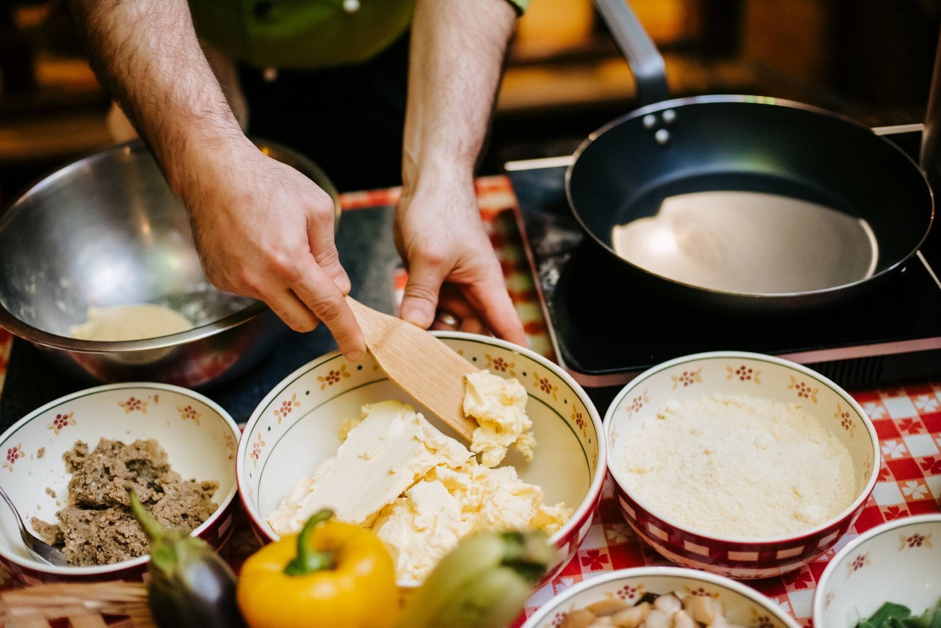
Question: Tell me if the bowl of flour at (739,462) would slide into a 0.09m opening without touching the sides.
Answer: No

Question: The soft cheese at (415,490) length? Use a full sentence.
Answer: At full length, the soft cheese at (415,490) measures close to 0.181m.

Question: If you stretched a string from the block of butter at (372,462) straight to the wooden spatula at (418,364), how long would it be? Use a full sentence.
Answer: The block of butter at (372,462) and the wooden spatula at (418,364) sit about 0.082m from each other.

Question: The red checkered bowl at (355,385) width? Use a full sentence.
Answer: Edge to edge, the red checkered bowl at (355,385) spans 0.253m.

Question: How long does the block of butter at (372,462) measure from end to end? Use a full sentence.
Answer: At its longest, the block of butter at (372,462) measures roughly 0.128m.

